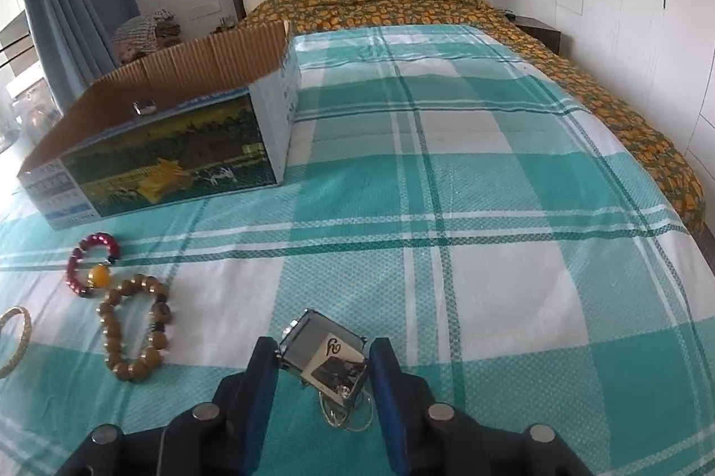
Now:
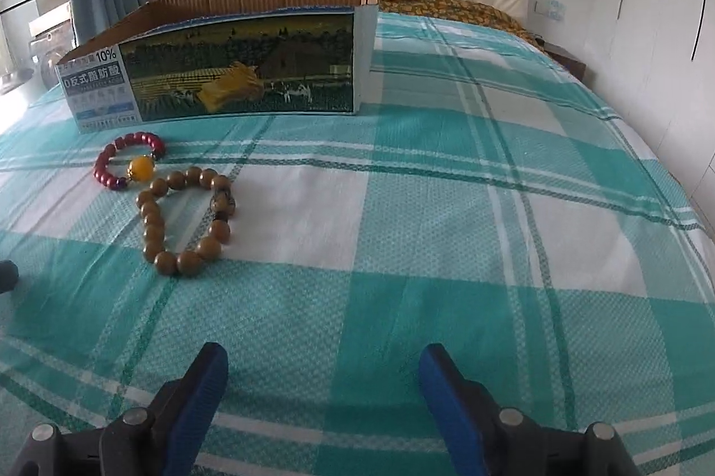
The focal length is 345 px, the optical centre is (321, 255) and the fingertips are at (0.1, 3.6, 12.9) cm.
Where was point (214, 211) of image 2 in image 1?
[154, 322]
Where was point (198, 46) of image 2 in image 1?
[124, 151]
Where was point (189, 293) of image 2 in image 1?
[142, 395]
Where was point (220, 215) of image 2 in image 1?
[158, 325]
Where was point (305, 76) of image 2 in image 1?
[223, 160]
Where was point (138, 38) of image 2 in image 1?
[73, 151]
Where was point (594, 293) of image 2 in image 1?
[513, 358]
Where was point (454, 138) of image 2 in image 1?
[377, 194]
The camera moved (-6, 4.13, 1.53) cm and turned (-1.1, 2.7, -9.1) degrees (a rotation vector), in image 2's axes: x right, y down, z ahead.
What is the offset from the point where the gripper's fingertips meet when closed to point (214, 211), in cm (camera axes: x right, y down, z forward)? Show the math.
In image 1: (154, 322)
Lens distortion: too large to triangulate
Estimated depth ≈ 16.5 cm
Right of the camera ≈ -5.3 cm
Down from the camera ≈ -2.2 cm
Offset = (right, down, depth) - fingertips = (-5.3, -2.2, 16.5) - (0.1, 3.6, 12.9) = (-5.4, -5.8, 3.6) cm
If I closed now, would that point be between the fingertips? no
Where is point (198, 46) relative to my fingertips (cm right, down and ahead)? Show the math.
In image 1: (124, 151)
Lens distortion: too large to triangulate
Estimated depth ≈ 20.4 cm
Right of the camera ≈ -8.9 cm
Down from the camera ≈ -15.0 cm
Offset = (right, down, depth) - fingertips = (-8.9, -15.0, 20.4) - (0.1, 3.6, 12.9) = (-9.0, -18.6, 7.5) cm
If I closed now, would that point be between the fingertips? no
